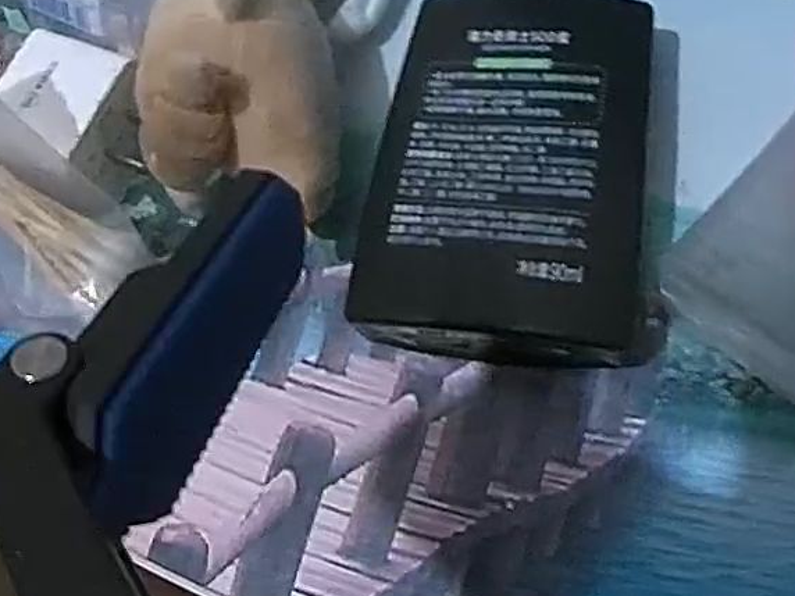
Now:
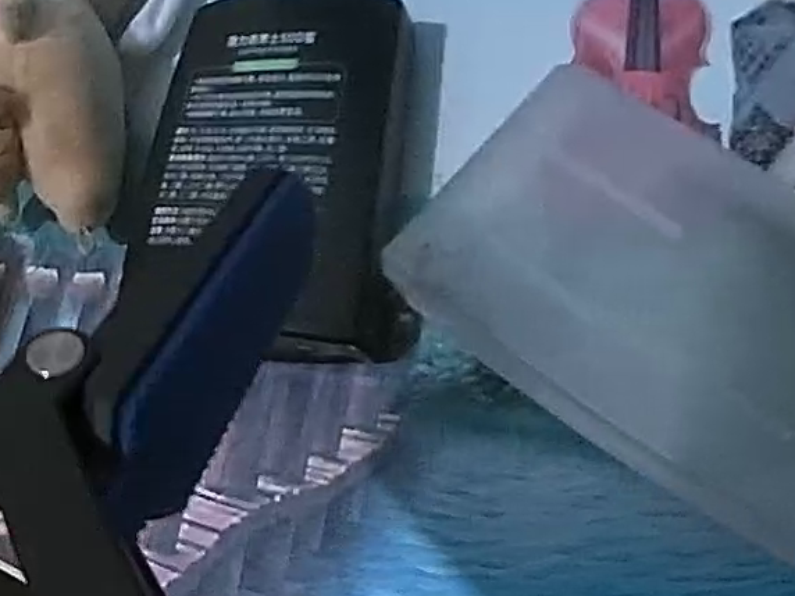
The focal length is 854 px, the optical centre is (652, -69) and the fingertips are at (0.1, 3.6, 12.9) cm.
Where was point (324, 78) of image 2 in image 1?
[583, 80]
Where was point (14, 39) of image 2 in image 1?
[232, 18]
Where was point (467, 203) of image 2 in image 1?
[748, 212]
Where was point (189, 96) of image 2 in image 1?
[426, 90]
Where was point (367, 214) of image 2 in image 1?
[635, 219]
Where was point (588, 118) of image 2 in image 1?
out of view
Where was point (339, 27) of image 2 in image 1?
[594, 29]
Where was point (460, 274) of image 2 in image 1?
[745, 281]
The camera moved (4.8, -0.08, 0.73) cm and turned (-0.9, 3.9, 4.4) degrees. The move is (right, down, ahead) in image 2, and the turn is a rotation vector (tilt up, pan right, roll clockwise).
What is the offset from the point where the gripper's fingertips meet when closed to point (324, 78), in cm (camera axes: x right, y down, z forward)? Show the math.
Same point in image 1: (583, 80)
Lens distortion: too large to triangulate
Estimated depth: about 18.1 cm
Right of the camera: about -7.4 cm
Down from the camera: about 3.3 cm
Offset = (right, down, depth) - fingertips = (-7.4, 3.3, 18.1) - (0.1, 3.6, 12.9) = (-7.5, -0.3, 5.2) cm
Between the fingers? no
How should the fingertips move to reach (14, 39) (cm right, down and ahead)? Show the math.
Same point in image 1: (232, 18)
Lens distortion: too large to triangulate
Estimated depth: about 16.1 cm
Right of the camera: about -15.3 cm
Down from the camera: about 2.6 cm
Offset = (right, down, depth) - fingertips = (-15.3, 2.6, 16.1) - (0.1, 3.6, 12.9) = (-15.4, -1.0, 3.2) cm
Between the fingers? no
